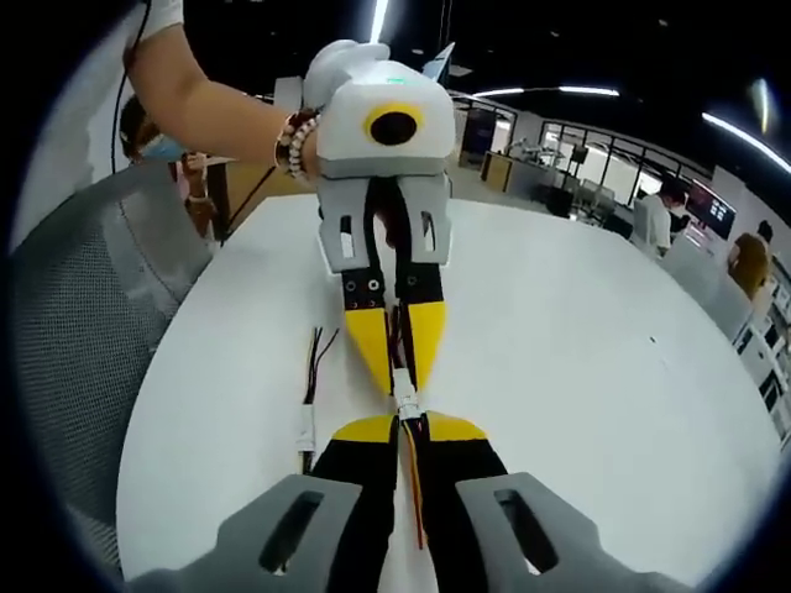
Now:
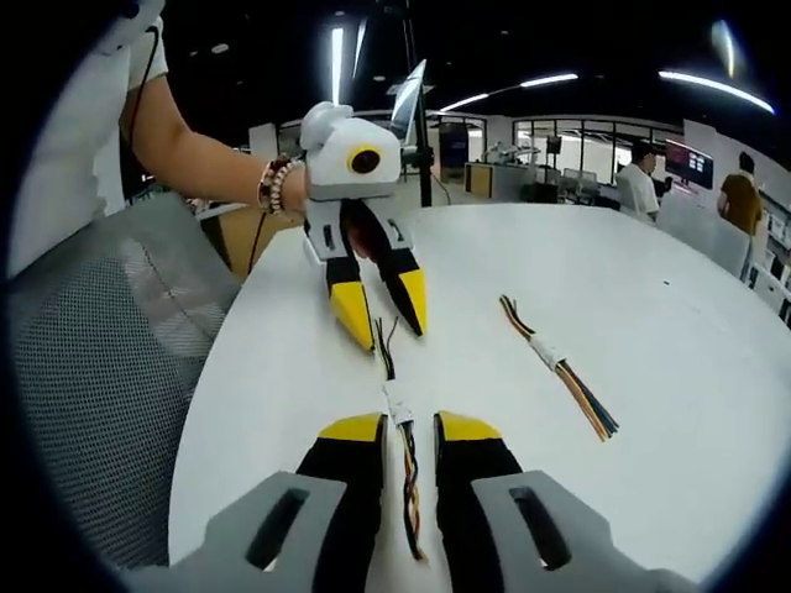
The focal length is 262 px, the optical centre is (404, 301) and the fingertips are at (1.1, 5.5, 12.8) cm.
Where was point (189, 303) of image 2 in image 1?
[163, 269]
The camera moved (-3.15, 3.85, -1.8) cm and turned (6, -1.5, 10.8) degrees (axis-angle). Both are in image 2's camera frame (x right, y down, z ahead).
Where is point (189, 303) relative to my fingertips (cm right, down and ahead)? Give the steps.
Match in image 1: (163, 269)
Lens distortion: too large to triangulate
Depth by eye ~ 21.0 cm
Right of the camera ~ -22.9 cm
Down from the camera ~ 0.2 cm
Offset = (right, down, depth) - fingertips = (-22.9, 0.2, 21.0) - (1.1, 5.5, 12.8) = (-24.0, -5.3, 8.2) cm
Would the fingertips close on that exact spot? no
